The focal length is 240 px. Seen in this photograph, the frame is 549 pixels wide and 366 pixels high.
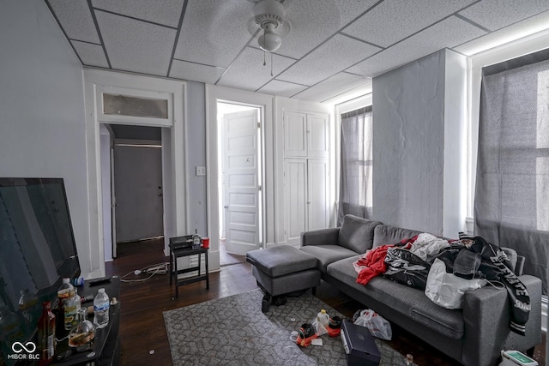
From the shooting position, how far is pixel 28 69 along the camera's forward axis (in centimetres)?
145

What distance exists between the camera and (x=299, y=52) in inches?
99.7

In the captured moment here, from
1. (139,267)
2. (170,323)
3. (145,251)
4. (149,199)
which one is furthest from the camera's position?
(149,199)

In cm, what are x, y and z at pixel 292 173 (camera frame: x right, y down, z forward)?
(32, -17, 422)

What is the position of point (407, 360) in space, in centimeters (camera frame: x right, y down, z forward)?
(94, 126, 171)

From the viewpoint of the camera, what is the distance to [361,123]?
12.7 feet

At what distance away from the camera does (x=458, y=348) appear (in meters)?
1.58

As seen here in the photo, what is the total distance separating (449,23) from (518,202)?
66.6 inches

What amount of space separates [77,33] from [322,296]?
350cm

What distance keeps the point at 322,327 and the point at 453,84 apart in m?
2.73

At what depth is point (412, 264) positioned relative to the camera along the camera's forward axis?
2062 millimetres

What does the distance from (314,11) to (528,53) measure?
2006 mm

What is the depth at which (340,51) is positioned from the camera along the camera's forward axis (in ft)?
8.19

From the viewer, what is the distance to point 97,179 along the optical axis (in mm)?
2941

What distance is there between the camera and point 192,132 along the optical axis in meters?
3.38

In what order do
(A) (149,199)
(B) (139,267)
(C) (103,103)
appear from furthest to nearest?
(A) (149,199) → (B) (139,267) → (C) (103,103)

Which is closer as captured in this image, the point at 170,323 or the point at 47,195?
the point at 47,195

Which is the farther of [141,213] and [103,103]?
[141,213]

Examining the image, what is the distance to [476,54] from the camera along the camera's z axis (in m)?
2.54

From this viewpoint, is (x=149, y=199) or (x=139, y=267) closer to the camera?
(x=139, y=267)

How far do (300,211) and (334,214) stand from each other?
0.75m

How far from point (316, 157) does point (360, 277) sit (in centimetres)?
261

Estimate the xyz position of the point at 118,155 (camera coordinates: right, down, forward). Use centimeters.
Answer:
(-322, -57, 498)
